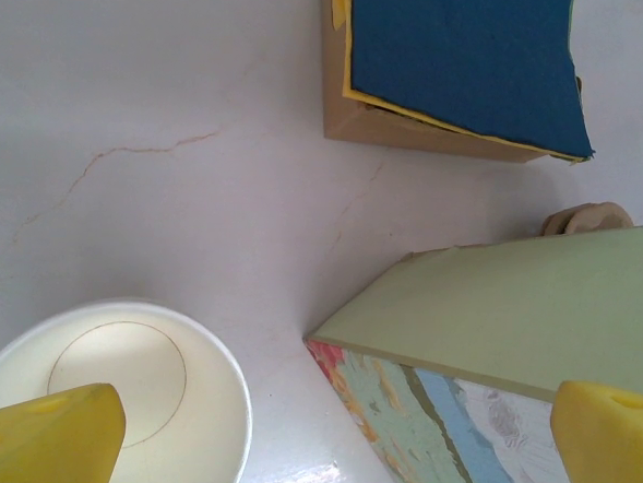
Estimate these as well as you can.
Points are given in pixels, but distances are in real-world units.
Judging from the image, how far is the point at <10, 474> from the point at <574, 454>? A rough figure will do. Answer: around 10 cm
I want the depth gap: how far behind the point at <10, 474> is the point at <11, 146>? A rough figure will do. Answer: around 17 cm
How much distance separates the camera from the point at <9, 138>? A rough figure will do. Answer: around 23 cm
